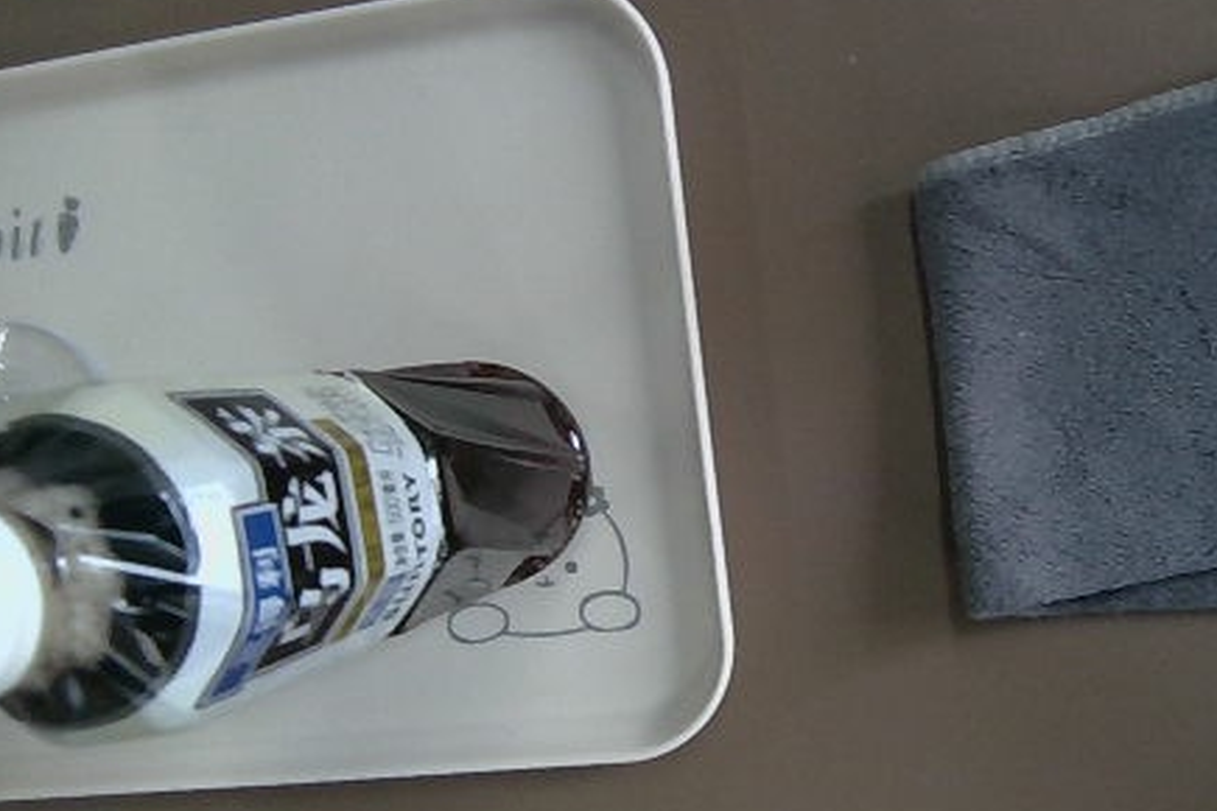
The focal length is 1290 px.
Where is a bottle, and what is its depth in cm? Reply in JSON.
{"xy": [135, 557], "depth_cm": 20.5}
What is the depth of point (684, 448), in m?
0.368
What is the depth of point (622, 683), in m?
0.379
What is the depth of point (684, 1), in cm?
35.8
